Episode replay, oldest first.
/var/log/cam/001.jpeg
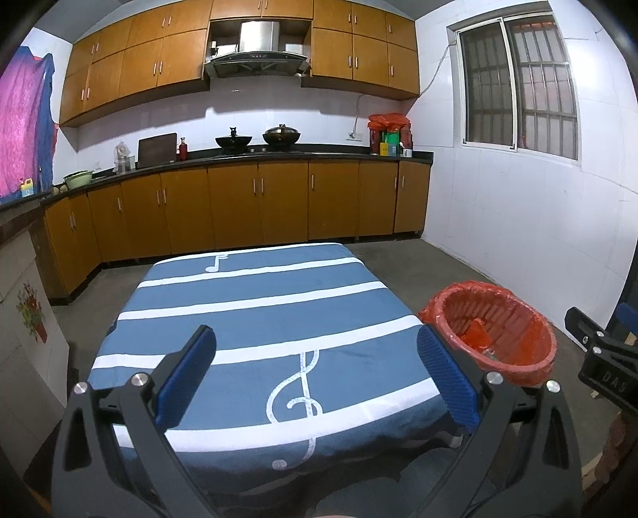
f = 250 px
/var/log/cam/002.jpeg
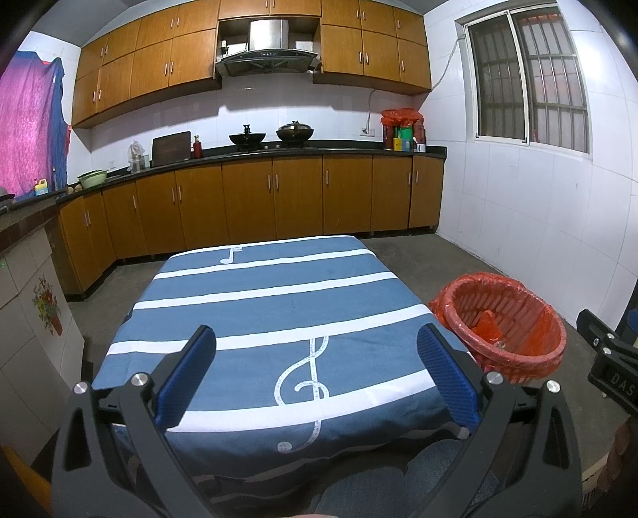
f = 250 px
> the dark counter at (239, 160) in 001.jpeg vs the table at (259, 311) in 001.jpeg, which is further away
The dark counter
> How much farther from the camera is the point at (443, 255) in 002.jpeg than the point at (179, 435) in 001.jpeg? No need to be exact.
1.6 m
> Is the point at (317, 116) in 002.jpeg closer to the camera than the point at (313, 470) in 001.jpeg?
Nope
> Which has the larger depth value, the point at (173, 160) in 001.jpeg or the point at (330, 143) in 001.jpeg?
The point at (330, 143) in 001.jpeg
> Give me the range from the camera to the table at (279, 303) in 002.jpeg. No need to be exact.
Roughly 0.4 m
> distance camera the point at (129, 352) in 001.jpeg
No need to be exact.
Roughly 0.3 m
